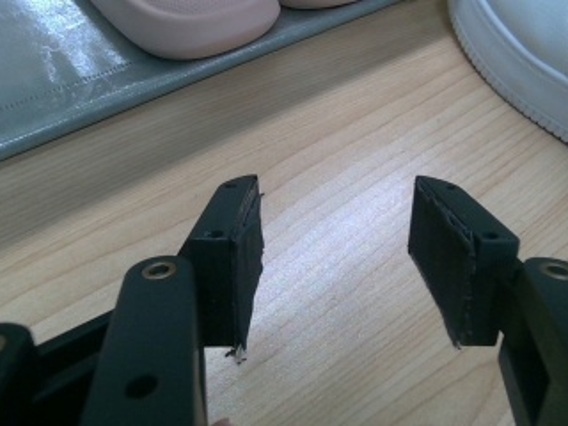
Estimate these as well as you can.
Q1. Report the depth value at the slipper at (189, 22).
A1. 7.6 inches, roughly.

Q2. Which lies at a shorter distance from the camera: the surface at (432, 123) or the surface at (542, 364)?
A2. The surface at (542, 364) is nearer.

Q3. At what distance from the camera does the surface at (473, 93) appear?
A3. It's about 9.0 inches away.

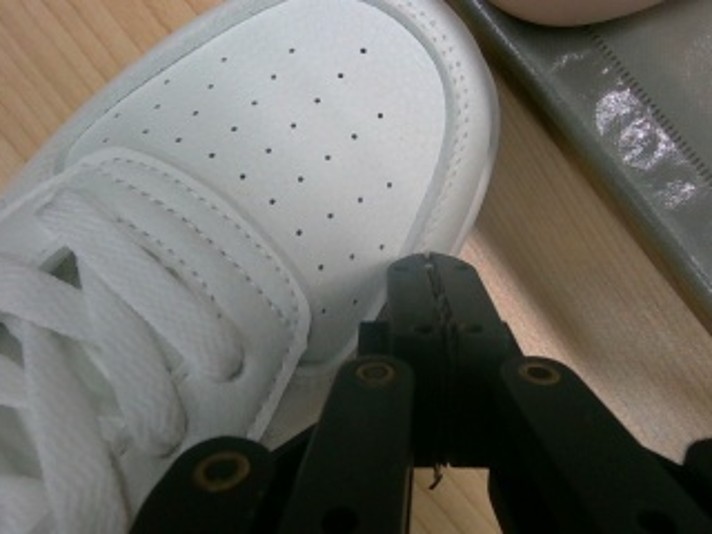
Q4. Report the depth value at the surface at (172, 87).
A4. 4.7 inches, roughly.

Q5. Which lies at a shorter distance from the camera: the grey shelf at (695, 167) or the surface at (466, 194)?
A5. The surface at (466, 194) is nearer.

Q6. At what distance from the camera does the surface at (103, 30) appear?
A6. It's about 6.5 inches away.

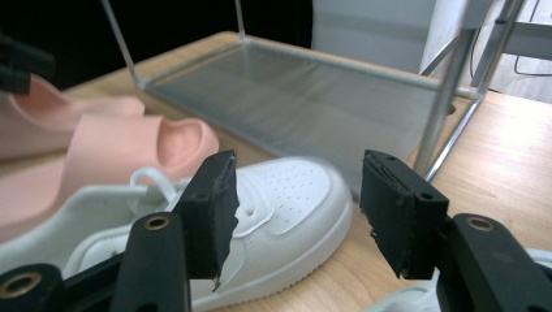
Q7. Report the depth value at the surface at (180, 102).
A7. 17.6 inches, roughly.

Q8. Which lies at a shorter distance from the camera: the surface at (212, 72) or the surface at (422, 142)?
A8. The surface at (422, 142) is nearer.

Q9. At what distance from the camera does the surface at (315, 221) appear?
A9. It's about 8.0 inches away.

